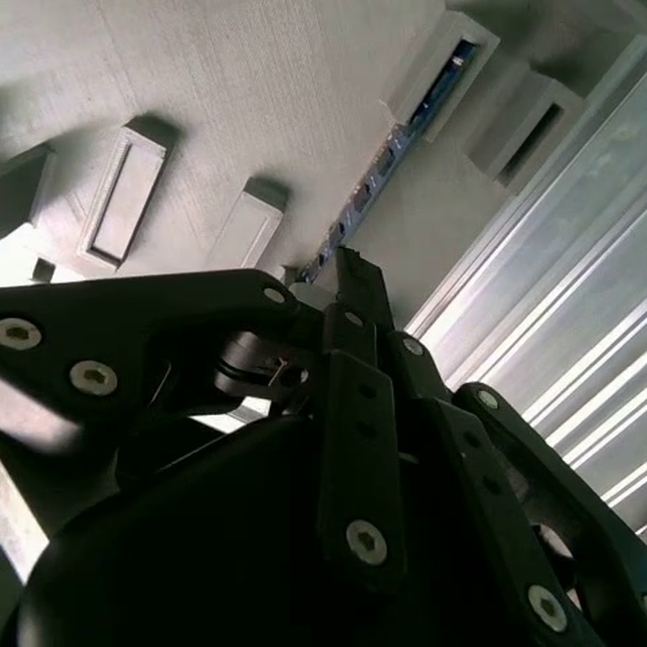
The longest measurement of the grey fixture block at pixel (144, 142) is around 6.0 centimetres.
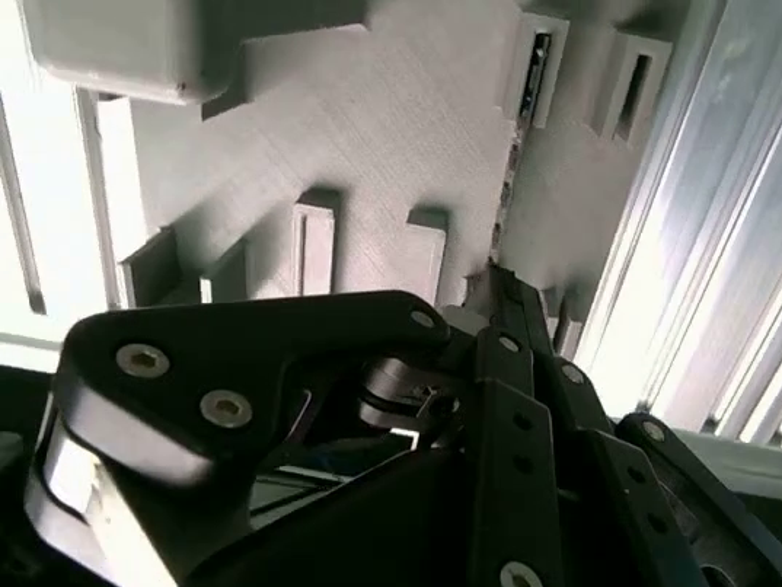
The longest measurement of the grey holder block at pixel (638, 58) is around 3.5 centimetres.
